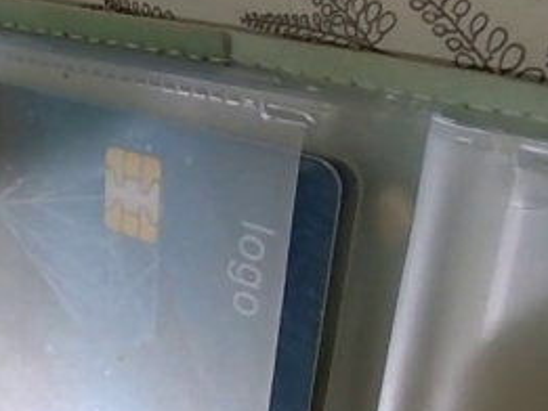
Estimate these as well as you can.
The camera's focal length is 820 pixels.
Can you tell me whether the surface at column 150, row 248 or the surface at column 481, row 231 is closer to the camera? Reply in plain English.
the surface at column 481, row 231
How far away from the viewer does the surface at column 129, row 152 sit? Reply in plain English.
0.109 metres.
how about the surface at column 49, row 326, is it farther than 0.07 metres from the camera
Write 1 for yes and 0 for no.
1
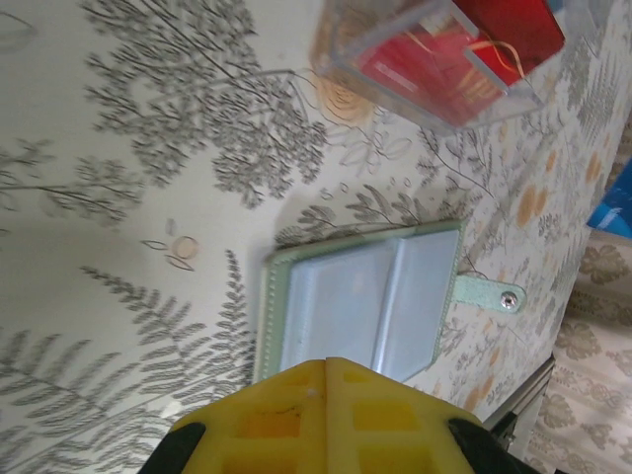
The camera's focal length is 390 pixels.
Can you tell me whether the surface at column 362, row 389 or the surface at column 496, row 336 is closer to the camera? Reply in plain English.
the surface at column 362, row 389
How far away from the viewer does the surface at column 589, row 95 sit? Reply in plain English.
0.386 metres.
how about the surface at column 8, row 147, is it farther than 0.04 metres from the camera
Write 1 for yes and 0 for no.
1
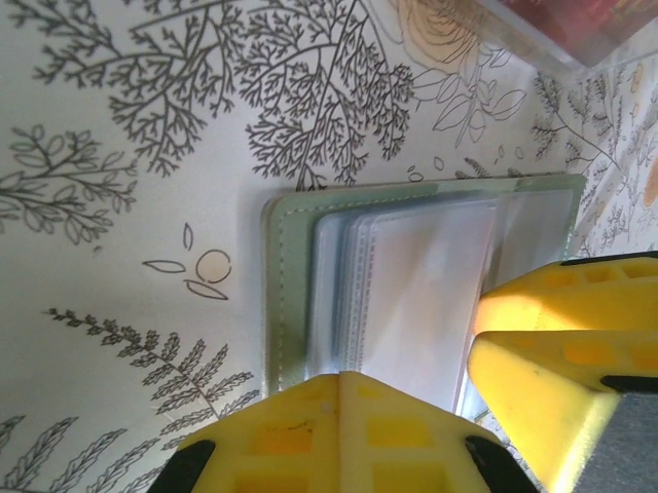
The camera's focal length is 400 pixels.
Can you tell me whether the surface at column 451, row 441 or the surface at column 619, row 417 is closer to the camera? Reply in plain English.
the surface at column 451, row 441
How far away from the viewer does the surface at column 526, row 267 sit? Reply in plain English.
0.163 metres.
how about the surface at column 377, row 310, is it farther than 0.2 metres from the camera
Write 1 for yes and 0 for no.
0
